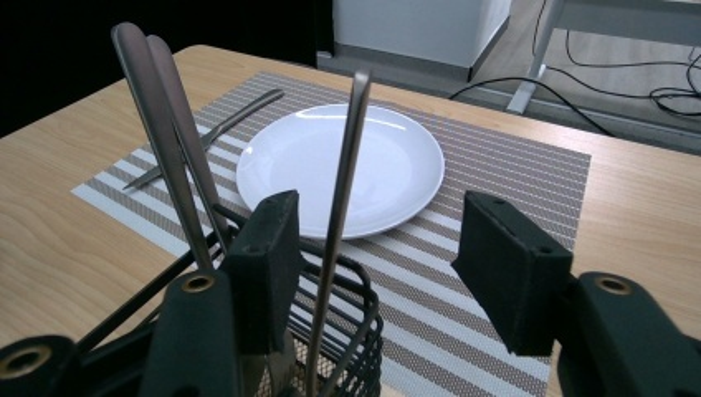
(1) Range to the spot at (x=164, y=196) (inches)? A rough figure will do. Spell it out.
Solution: Fourteen inches
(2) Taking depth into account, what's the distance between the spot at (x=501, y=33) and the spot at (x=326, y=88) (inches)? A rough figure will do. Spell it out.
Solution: Eighty-two inches
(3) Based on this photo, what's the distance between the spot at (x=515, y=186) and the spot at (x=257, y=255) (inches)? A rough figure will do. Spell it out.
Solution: Thirteen inches
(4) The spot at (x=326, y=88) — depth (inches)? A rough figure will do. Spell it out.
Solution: Twenty inches
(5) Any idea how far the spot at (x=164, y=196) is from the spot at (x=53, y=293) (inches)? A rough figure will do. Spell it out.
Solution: Five inches
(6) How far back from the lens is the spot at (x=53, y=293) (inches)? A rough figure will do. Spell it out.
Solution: Eleven inches
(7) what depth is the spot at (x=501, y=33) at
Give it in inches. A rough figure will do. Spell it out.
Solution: Eighty-four inches
